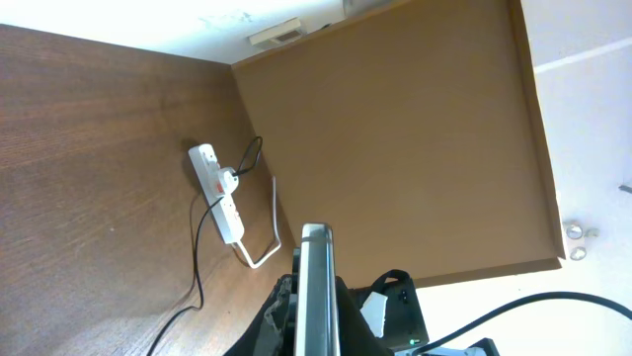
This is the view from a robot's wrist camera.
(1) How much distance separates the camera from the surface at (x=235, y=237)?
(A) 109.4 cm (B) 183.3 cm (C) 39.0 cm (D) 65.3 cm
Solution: D
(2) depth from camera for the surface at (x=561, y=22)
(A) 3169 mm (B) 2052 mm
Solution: B
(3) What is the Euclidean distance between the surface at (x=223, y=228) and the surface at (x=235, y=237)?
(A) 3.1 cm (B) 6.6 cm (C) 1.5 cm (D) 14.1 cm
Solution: A
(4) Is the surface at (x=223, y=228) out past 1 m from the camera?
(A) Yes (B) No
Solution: B
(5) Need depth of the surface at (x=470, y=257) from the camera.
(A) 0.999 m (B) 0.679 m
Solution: A
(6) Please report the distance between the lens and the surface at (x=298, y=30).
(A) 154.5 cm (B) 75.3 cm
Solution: B
